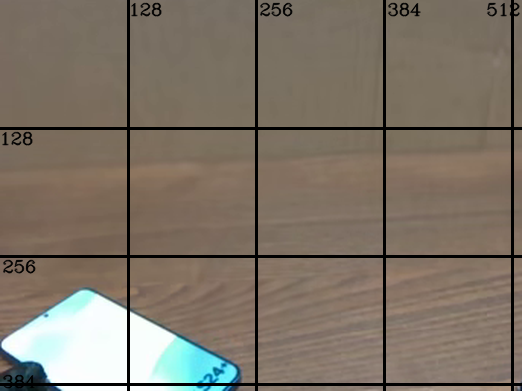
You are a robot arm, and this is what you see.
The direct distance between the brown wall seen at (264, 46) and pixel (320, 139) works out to 13.0 centimetres.
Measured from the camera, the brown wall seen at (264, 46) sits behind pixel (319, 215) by 7.8 centimetres.
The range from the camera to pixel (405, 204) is 50.2 centimetres.
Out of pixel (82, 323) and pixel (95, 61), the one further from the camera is pixel (95, 61).
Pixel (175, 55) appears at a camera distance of 56.9 centimetres.
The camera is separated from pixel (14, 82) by 57.5 centimetres.
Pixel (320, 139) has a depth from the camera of 61.5 centimetres.
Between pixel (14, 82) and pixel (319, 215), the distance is 37.3 centimetres.
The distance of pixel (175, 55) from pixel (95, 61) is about 8.9 centimetres.
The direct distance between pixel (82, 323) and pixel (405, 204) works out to 32.3 centimetres.
